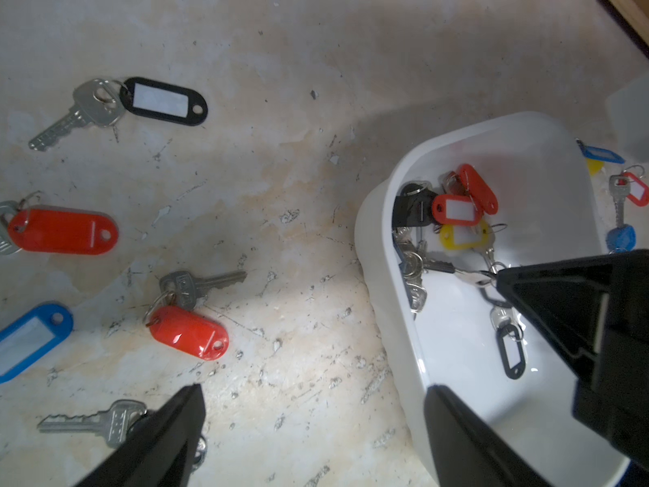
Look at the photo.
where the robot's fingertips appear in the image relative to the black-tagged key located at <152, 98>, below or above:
below
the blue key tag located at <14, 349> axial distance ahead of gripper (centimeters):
4.4
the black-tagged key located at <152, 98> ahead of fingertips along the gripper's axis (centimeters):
12.5
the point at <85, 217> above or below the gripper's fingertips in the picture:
above
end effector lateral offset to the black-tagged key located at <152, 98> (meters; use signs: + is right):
-0.105
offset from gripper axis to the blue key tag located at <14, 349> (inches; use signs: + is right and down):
[-6.5, 1.0]
